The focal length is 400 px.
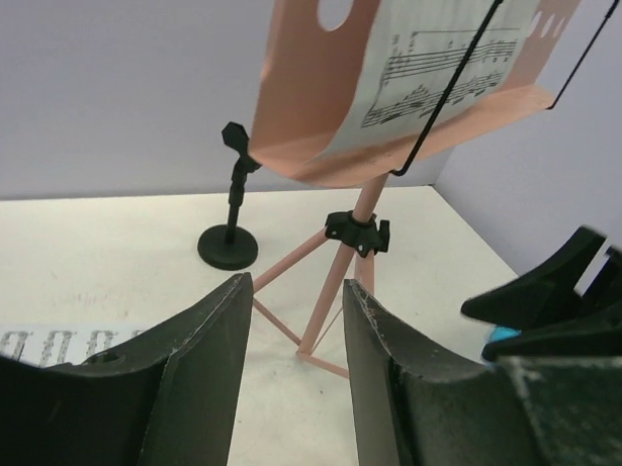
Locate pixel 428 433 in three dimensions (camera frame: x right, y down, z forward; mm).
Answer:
(15, 26, 52)

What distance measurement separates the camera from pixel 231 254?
698mm

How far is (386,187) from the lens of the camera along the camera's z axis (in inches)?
40.32

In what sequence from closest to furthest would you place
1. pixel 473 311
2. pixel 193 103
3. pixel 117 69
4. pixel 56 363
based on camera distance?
pixel 473 311, pixel 56 363, pixel 117 69, pixel 193 103

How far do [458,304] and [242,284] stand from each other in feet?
2.344

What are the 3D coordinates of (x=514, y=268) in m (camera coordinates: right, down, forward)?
(0.490, 0.086, 0.953)

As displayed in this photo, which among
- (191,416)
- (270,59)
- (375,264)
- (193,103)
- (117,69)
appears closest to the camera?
(191,416)

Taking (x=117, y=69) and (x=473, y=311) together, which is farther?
(x=117, y=69)

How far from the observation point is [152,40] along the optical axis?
0.619 meters

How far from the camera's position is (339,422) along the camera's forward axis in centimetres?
53.2

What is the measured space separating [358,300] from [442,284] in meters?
0.731

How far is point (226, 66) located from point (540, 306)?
60.9 centimetres

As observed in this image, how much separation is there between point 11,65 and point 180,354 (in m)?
0.686

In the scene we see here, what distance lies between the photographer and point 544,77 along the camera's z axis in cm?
84.7

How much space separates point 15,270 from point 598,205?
1.031 meters

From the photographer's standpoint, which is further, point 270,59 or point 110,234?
point 110,234

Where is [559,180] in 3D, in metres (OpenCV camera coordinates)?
(0.528, -0.111, 0.839)

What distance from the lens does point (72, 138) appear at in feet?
2.193

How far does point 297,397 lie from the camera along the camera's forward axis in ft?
1.784

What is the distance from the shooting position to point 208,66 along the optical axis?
2.229 ft

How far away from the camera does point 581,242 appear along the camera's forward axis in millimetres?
309

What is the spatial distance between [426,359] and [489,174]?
3.365ft
